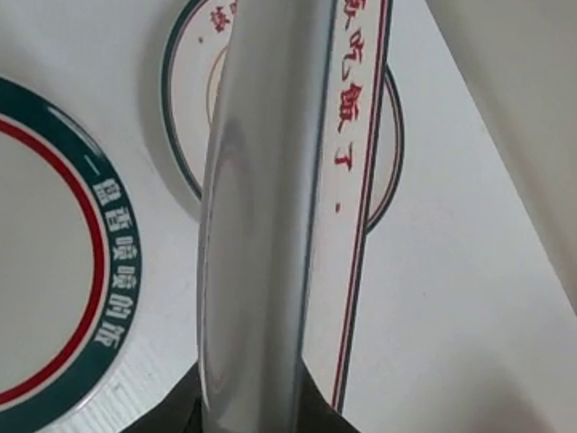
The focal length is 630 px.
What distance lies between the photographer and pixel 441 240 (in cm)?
47.9

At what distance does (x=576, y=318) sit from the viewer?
1.859 ft

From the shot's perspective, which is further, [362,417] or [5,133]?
[362,417]

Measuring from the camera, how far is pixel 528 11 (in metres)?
0.468

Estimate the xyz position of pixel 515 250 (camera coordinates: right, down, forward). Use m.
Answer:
(0.189, 0.028, 0.528)

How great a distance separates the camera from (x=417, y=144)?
479 mm

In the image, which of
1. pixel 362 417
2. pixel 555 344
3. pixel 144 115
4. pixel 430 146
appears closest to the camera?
pixel 144 115

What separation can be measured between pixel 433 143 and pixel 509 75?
3.26 inches

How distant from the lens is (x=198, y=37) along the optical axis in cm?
37.9

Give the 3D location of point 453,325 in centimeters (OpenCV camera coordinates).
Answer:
(12.5, 8.3, 47.5)

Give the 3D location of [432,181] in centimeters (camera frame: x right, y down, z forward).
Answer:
(10.8, -2.6, 48.2)

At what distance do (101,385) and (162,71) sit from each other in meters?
0.176

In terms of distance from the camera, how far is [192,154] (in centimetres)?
36.9

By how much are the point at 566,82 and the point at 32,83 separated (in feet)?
1.207

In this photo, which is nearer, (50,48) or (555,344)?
(50,48)

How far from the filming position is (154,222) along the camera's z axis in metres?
0.351

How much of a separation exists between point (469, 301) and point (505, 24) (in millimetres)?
208

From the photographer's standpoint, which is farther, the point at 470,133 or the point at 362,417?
the point at 470,133

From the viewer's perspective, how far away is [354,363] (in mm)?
416

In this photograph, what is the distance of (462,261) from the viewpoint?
490 millimetres

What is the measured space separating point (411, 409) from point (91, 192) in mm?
267

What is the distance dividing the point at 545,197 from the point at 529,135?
0.193ft

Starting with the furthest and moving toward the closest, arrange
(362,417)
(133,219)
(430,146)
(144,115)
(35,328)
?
(430,146) → (362,417) → (144,115) → (133,219) → (35,328)
